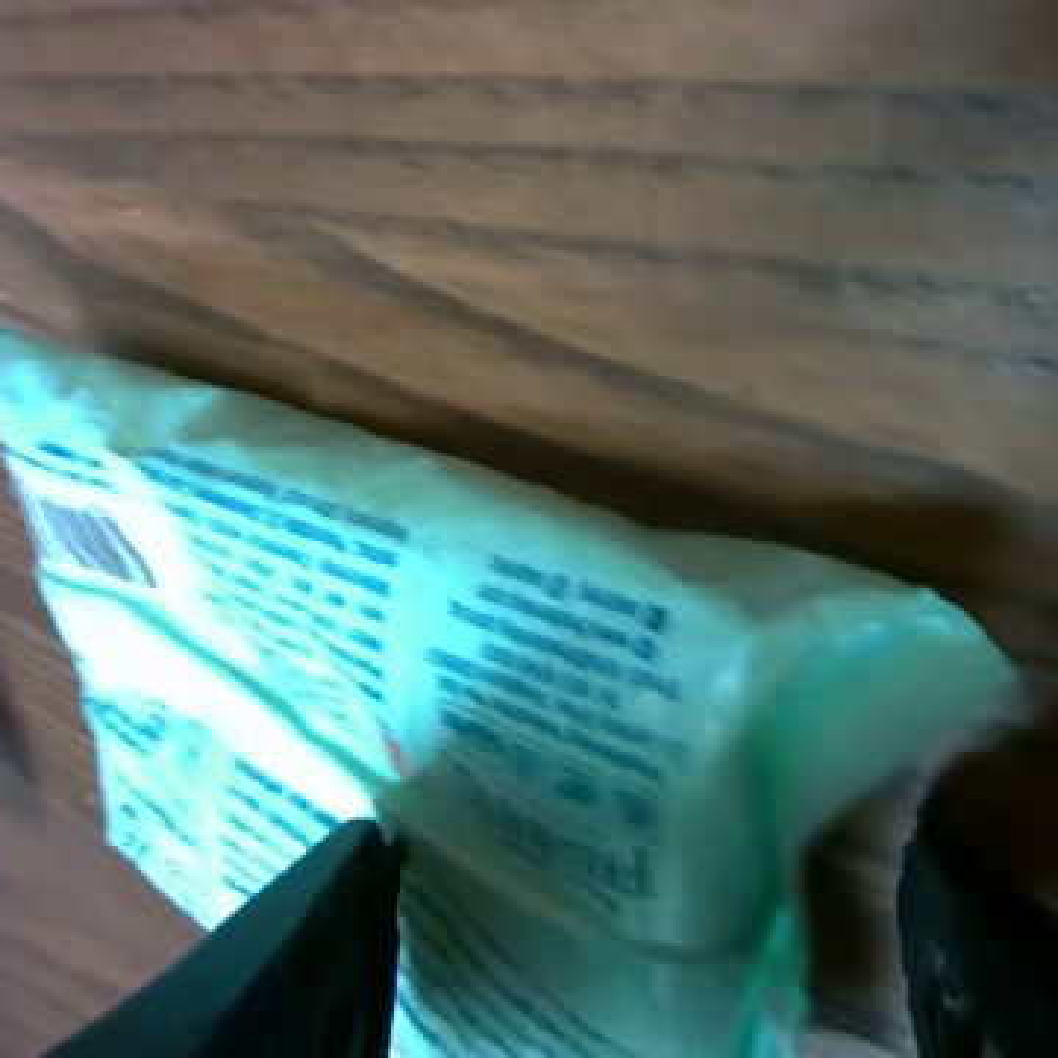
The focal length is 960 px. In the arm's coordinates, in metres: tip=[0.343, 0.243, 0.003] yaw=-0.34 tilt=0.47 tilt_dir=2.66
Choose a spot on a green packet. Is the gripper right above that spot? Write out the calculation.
Green packet: at (383, 636)
Spot straight below the gripper: (671, 875)
Offset right in the image ≈ -0.023 m
Offset up in the image ≈ 0.027 m
Image right, in the arm's axes = (cos(yaw), sin(yaw)) = (cos(-0.34), sin(-0.34)) = (0.943, -0.333)
Image up, in the arm's axes = (-sin(yaw), cos(yaw)) = (0.333, 0.943)
Move = offset right × image right + offset up × image up = -0.023 × (0.943, -0.333) + 0.027 × (0.333, 0.943) = (-0.013, 0.033) m
Target = tip + move = (0.343, 0.243) + (-0.013, 0.033) = (0.330, 0.276) m
Length of the move = √((-0.013)² + 0.033²) = 0.035 m
Lined up (within 0.02 m)? 0.035 ≥ 0.02, so no
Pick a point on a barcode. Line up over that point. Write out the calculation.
Barcode: at (77, 533)
Spot straight below the gripper: (671, 875)
Offset right in the image ≈ -0.076 m
Offset up in the image ≈ 0.025 m
Image right, in the arm's axes = (cos(yaw), sin(yaw)) = (cos(-0.34), sin(-0.34)) = (0.943, -0.333)
Image up, in the arm's axes = (-sin(yaw), cos(yaw)) = (0.333, 0.943)
Move = offset right × image right + offset up × image up = -0.076 × (0.943, -0.333) + 0.025 × (0.333, 0.943) = (-0.063, 0.049) m
Target = tip + move = (0.343, 0.243) + (-0.063, 0.049) = (0.280, 0.292) m
Length of the move = √((-0.063)² + 0.049²) = 0.080 m
Lined up before the move (within 0.02 m)? 0.080 ≥ 0.02, so no
